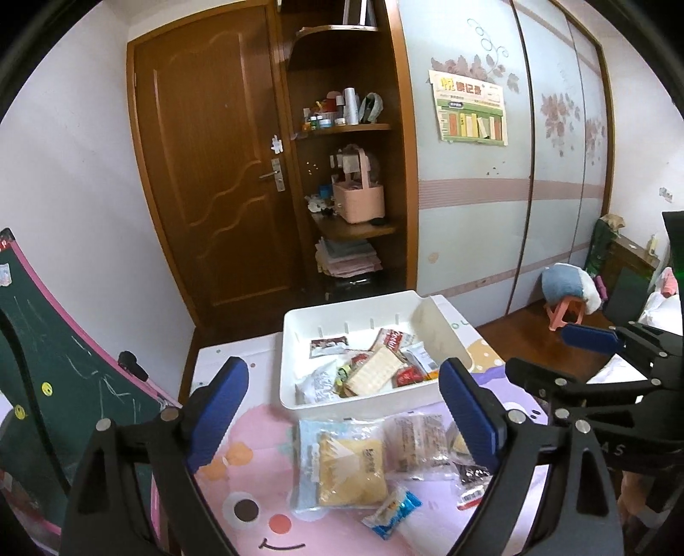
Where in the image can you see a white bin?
(295, 342)

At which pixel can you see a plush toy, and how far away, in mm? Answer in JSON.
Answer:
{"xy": [562, 282], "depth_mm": 1183}

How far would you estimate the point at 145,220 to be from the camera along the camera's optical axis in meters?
1.142

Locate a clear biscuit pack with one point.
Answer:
[417,441]

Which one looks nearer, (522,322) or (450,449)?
(450,449)

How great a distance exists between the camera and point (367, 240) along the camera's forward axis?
4.702 feet

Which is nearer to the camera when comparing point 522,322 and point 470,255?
point 470,255

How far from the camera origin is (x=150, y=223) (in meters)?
1.210

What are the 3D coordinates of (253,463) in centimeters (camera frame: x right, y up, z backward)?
(-14.6, -29.0, -35.5)

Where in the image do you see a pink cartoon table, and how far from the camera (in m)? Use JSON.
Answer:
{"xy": [257, 471], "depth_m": 0.343}

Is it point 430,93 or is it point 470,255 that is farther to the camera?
point 470,255

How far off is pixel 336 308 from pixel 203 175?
3.966 feet

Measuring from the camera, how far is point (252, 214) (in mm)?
1425

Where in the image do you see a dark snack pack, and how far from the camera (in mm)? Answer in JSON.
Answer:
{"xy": [470, 475], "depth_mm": 283}

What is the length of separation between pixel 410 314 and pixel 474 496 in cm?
42.3

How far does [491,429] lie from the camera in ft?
0.207

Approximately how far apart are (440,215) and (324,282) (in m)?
0.839

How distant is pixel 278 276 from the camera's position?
166.8 cm

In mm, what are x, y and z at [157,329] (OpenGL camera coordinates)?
(-960, -204, -1133)

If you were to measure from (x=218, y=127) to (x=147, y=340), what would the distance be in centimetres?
116.0

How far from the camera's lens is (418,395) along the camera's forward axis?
1.261 ft

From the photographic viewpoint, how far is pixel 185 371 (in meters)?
1.314

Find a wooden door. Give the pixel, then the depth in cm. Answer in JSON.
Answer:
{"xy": [214, 171], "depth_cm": 123.3}
